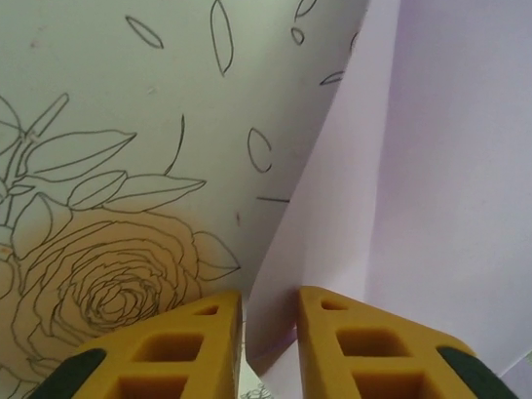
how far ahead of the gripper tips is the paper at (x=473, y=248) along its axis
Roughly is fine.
~28 millimetres.
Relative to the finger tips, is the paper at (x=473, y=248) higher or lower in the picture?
Higher.
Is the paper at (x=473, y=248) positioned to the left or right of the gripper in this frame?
Right.
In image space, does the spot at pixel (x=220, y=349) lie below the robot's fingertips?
Yes.
